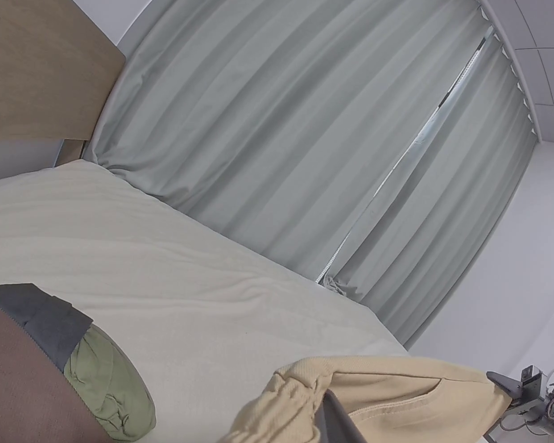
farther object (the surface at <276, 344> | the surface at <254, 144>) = the surface at <254, 144>
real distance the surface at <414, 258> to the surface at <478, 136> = 107.7 cm
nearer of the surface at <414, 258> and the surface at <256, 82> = the surface at <256, 82>
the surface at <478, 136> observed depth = 134.1 cm
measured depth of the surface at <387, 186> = 132.2 cm
